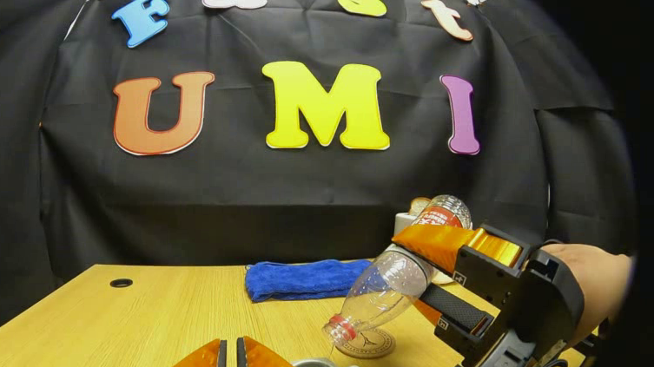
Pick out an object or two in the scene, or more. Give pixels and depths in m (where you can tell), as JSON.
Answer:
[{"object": "white toaster", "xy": [404, 220]}, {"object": "folded blue cloth", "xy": [297, 278], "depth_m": 0.491}, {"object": "round coaster", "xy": [368, 343], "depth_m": 0.316}, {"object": "wooden table", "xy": [98, 353], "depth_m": 0.176}]

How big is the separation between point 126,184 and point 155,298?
1.172 ft

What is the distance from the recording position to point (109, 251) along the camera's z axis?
534mm

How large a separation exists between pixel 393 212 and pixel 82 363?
2.434ft

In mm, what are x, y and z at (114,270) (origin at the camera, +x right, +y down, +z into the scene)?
(-481, 221, 461)

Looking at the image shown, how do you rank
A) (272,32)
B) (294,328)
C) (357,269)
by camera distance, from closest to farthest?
(294,328) → (357,269) → (272,32)

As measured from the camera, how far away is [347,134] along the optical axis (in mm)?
719

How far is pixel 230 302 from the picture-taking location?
1.343 feet

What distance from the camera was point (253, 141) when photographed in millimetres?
659

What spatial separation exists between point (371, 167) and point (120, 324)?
675 mm

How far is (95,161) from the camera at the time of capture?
0.526 meters

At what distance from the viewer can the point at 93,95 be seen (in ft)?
1.790

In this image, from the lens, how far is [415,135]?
75.9cm

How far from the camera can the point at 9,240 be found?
305 millimetres

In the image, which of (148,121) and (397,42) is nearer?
(148,121)

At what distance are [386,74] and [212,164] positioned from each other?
1.946ft

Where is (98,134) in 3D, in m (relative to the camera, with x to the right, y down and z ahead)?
(-0.584, -0.181, 0.539)

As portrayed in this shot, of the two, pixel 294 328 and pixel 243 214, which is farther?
pixel 243 214
